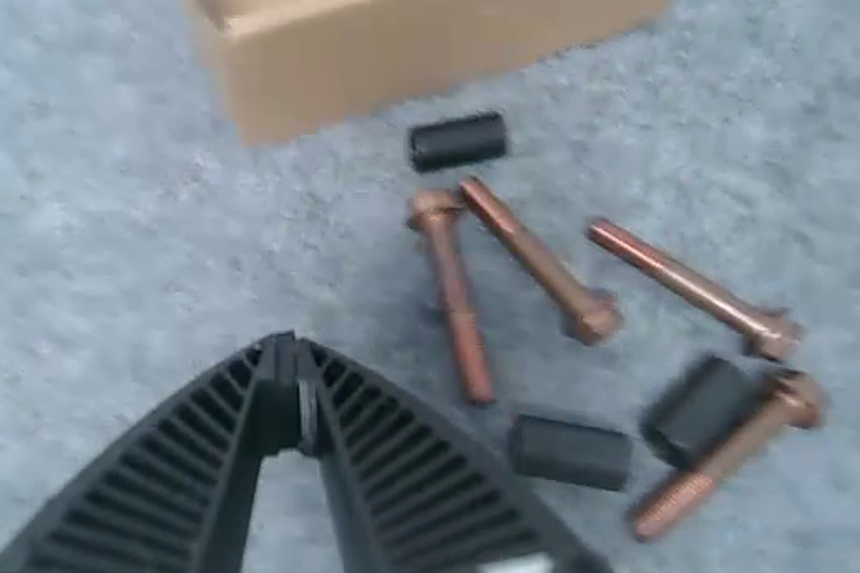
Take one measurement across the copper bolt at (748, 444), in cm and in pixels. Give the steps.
Real span ≈ 7.2 cm
Opposite edges: (655, 539), (813, 380)
Apparent span = √((813 − 655)² + (539 − 380)²) = 224 px
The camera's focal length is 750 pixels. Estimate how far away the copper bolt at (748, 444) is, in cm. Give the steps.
Depth = focal length × real span / apparent span = 750 × 7.2 / 224 = 24.1 cm
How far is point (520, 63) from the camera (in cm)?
30.9
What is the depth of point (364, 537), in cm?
8.8
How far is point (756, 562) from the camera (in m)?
0.228
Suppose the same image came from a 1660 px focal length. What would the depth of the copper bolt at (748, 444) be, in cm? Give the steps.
Depth = focal length × real span / apparent span = 1660 × 7.2 / 224 = 53.4 cm
